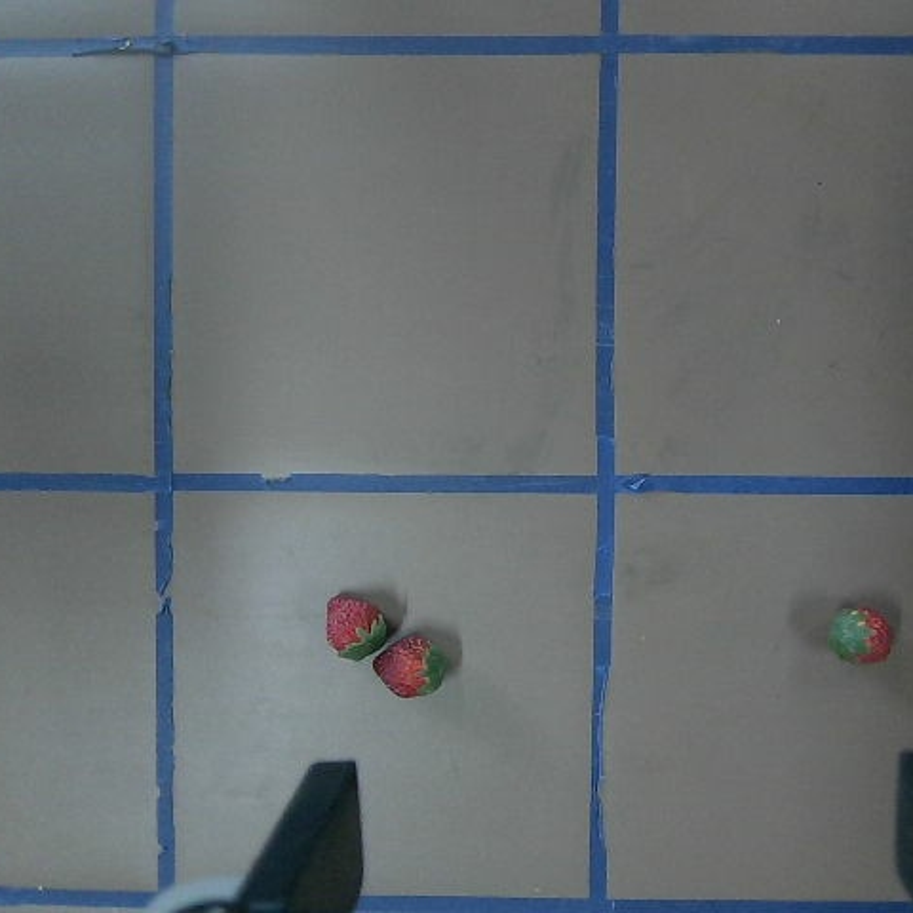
<question>Could you tell me how far to the left or right the single strawberry is from the fingers (millimetres)? Use signs: + is right.</question>
<answer>+144</answer>
<question>If the end effector travels 170 mm straight along where it's pointed, does it stop short of the single strawberry? Return a boolean.</question>
<answer>True</answer>
